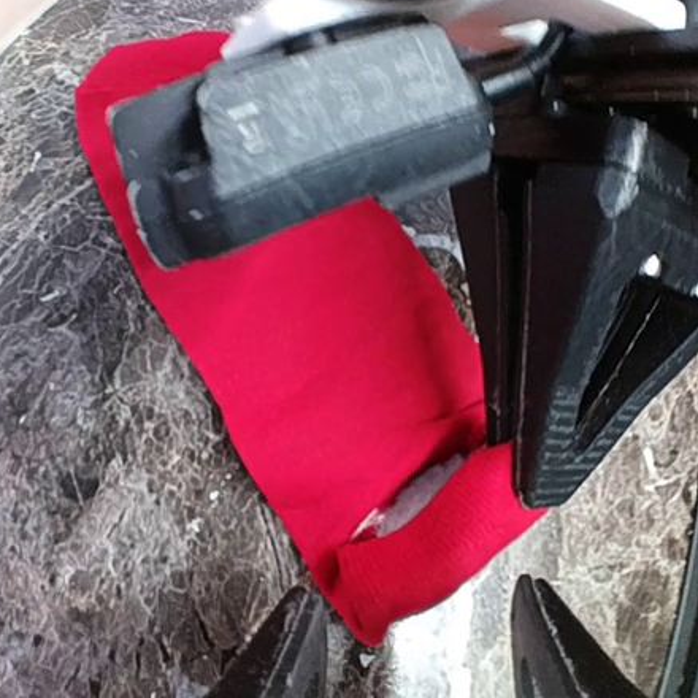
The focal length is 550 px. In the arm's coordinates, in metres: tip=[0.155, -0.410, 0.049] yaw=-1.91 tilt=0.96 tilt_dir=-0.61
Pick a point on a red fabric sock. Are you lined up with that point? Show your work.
Red fabric sock: at (322, 333)
Going straight down, the gripper lands at: (375, 600)
Error right in the picture ≈ -0.014 m
Error up in the picture ≈ 0.068 m
Picture right, in the arm's axes = (cos(yaw), sin(yaw)) = (cos(-1.91), sin(-1.91)) = (-0.333, -0.943)
Picture up, in the arm's axes = (-sin(yaw), cos(yaw)) = (0.943, -0.333)
Move = error right × picture right + error up × picture up = -0.014 × (-0.333, -0.943) + 0.068 × (0.943, -0.333) = (0.069, -0.009) m
Goal = tip + move = (0.155, -0.410) + (0.069, -0.009) = (0.224, -0.419) m
Distance to move = √(0.069² + (-0.009)²) = 0.070 m
Lined up (within 0.02 m)? 0.070 ≥ 0.02, so no
